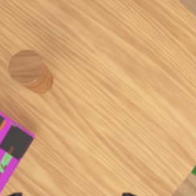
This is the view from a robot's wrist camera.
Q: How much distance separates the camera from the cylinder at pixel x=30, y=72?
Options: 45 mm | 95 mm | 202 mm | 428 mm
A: 202 mm
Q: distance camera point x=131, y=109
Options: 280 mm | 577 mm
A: 280 mm
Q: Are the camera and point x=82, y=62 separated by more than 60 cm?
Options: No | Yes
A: No
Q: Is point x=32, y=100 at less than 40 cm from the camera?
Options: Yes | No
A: Yes
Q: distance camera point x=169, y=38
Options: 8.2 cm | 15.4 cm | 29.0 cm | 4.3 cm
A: 29.0 cm
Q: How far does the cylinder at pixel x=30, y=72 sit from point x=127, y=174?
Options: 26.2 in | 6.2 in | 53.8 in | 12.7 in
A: 6.2 in
